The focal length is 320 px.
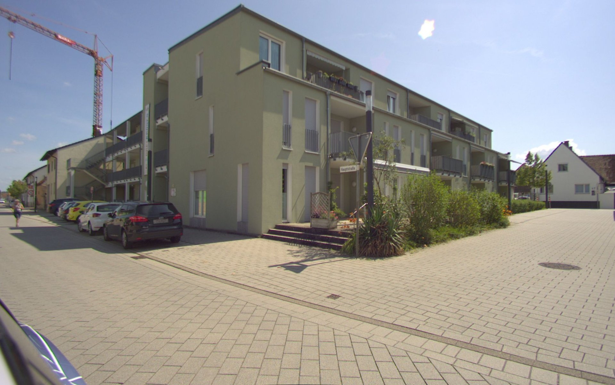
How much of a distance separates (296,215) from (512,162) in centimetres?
2749

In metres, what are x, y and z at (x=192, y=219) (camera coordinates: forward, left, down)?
(16.50, 5.72, 1.40)

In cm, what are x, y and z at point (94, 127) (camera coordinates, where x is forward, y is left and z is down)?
(5317, 3465, -1034)

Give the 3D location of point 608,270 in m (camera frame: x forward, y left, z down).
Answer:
(6.85, -6.55, 1.65)

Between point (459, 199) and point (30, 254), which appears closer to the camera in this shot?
point (30, 254)

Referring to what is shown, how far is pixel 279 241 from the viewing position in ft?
36.8

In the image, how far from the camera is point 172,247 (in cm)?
1058

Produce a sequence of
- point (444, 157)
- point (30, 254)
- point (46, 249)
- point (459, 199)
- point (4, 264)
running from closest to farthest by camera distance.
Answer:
point (4, 264) < point (30, 254) < point (46, 249) < point (459, 199) < point (444, 157)

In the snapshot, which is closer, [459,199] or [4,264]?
[4,264]

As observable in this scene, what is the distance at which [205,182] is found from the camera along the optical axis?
15.8 meters

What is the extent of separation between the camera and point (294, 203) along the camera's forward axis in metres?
13.1

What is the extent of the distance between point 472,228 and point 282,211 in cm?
760

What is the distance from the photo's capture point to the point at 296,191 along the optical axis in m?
13.1

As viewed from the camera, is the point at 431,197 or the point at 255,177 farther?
the point at 255,177

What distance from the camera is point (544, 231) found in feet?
46.2

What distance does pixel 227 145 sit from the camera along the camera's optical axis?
13893 mm

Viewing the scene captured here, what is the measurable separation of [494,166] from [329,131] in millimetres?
20826

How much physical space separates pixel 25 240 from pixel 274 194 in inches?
404

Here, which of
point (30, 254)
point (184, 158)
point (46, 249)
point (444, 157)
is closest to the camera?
point (30, 254)

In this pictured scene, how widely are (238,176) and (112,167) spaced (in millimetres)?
35179

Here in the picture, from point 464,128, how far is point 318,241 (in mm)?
26407

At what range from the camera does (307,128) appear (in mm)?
13914

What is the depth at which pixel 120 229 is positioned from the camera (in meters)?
10.5
